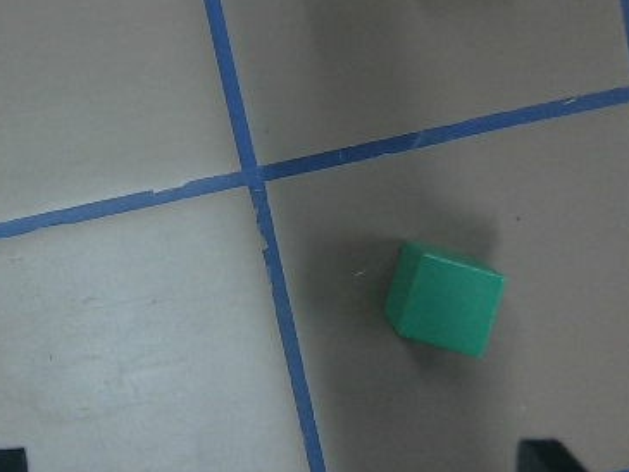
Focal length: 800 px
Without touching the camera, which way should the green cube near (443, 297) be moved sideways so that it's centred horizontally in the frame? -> Left.
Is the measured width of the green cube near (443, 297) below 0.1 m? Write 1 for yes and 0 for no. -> 1
